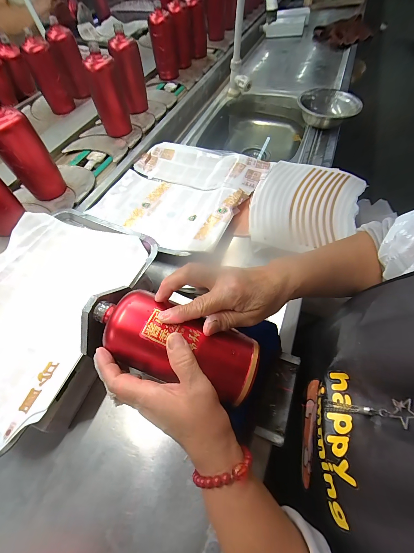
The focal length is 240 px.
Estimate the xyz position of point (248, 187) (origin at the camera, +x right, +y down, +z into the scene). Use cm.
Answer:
(9.4, -20.1, 53.5)

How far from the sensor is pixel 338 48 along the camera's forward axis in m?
0.930

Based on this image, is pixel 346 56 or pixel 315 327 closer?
pixel 315 327

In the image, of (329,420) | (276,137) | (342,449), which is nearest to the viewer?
(342,449)

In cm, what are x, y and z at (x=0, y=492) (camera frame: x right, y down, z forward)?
(-25.4, 26.6, 29.3)

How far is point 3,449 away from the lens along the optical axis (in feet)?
0.842

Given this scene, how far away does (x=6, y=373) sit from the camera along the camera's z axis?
0.322m

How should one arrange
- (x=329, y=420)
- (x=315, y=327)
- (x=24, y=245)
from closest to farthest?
(x=329, y=420) < (x=315, y=327) < (x=24, y=245)

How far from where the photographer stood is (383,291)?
256 mm

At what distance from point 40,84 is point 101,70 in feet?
1.056

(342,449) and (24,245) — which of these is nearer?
(342,449)

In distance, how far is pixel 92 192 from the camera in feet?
1.767

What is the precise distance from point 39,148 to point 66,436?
0.536 m

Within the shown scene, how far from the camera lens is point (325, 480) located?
8.65 inches

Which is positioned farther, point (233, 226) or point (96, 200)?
point (96, 200)

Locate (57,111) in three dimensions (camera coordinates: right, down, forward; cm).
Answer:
(-51.0, -56.0, 81.0)

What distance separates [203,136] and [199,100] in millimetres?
167

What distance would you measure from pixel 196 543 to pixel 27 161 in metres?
0.667

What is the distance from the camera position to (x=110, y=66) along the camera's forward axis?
1.973ft

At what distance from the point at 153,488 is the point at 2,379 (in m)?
0.242

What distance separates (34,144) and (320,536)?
727 mm

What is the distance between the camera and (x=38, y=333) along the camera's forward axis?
0.351 metres

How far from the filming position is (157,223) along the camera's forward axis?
0.512 meters
